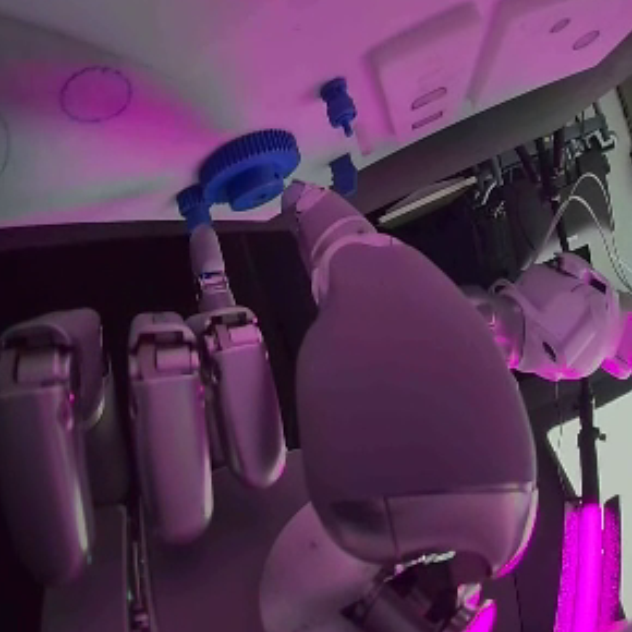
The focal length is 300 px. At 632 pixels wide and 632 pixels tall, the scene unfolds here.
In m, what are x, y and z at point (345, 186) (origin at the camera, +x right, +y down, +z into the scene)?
(0.025, -0.083, 0.226)

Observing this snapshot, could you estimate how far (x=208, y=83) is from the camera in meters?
0.086

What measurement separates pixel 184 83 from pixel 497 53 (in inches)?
6.13

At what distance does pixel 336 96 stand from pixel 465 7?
66 millimetres

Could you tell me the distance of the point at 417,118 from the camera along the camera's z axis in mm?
177

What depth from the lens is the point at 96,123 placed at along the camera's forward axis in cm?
7.4

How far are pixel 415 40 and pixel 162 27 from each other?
0.324 ft

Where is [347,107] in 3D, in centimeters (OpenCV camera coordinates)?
(1.6, -7.6, 12.0)

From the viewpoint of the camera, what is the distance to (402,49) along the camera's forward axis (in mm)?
101

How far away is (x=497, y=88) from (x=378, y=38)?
13.4cm

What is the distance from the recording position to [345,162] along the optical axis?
0.727 ft

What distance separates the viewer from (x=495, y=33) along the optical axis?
4.06 inches

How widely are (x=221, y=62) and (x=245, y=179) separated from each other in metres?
0.070

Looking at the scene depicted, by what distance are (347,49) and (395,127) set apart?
9.4 cm

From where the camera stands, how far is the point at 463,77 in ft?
0.448

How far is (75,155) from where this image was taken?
82 mm

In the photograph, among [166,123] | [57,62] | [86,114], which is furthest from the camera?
[166,123]

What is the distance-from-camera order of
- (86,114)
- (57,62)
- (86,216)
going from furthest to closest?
(86,216), (86,114), (57,62)

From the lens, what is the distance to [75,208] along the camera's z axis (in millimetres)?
115

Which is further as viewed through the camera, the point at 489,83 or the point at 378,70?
the point at 489,83

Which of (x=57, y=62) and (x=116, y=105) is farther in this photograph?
(x=116, y=105)

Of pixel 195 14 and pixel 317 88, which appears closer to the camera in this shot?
pixel 195 14

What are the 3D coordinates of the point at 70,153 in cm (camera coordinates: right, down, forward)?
(-9.2, -4.8, 7.9)
